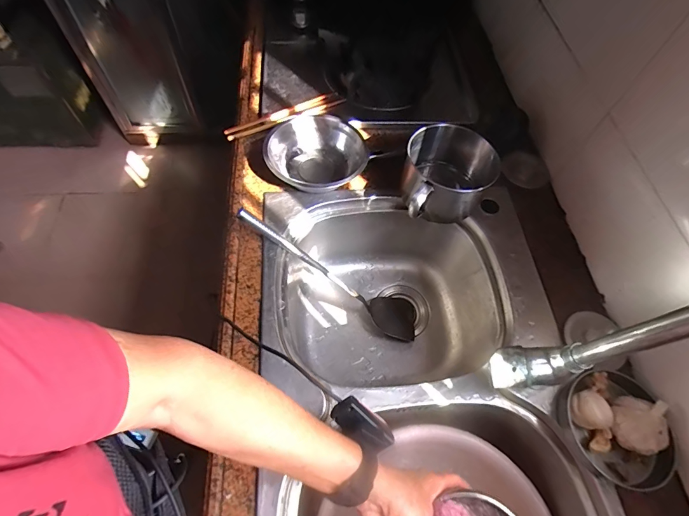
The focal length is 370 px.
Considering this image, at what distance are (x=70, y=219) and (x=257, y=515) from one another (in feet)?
5.08

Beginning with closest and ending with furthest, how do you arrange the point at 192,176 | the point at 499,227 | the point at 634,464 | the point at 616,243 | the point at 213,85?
1. the point at 634,464
2. the point at 616,243
3. the point at 499,227
4. the point at 213,85
5. the point at 192,176

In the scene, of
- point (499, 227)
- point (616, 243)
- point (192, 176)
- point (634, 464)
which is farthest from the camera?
point (192, 176)

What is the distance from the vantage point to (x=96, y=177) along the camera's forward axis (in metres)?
1.46

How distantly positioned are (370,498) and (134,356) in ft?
0.83

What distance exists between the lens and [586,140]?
0.57 metres

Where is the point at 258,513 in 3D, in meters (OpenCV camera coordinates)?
(-0.094, 0.279, 0.406)

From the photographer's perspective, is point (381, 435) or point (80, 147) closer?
point (381, 435)

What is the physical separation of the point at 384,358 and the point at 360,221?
25.0cm

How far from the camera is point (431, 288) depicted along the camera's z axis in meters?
0.72

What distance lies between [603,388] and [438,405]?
0.20 meters

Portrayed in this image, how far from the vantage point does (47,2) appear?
1.07 meters

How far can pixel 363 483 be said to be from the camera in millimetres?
348

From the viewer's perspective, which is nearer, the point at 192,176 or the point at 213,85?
the point at 213,85

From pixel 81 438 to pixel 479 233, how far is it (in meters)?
0.55

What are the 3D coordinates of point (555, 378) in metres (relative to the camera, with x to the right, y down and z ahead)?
(0.244, 0.139, 0.430)

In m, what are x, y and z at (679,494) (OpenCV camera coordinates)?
(0.387, 0.274, 0.430)

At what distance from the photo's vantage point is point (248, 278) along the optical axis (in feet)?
1.77

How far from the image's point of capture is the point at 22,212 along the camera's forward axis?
142.3 centimetres

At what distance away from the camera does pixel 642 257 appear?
48.2 centimetres

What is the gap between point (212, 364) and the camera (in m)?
0.30

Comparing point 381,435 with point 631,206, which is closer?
point 381,435

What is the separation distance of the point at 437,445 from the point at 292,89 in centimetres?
66.2
